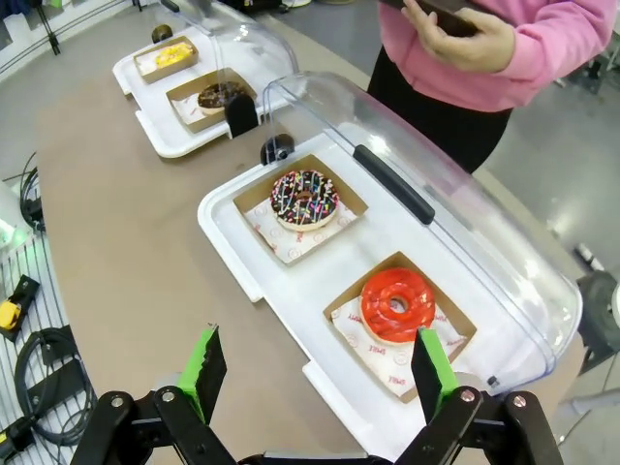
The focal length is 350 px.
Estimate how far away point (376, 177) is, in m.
0.30
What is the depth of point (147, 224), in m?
0.50
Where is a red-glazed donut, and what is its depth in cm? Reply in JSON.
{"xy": [399, 285], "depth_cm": 40.4}
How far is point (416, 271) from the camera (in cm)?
42.5
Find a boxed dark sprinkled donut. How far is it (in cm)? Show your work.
Location: (332, 205)
Endpoints: (275, 170), (326, 240)
Size in the image = √((326 − 275)² + (240 − 170)²) = 87 px
Actual size ≈ 12.8 cm
Depth = focal length × actual size / size in the image = 350 × 12.8 / 87 = 51.5 cm
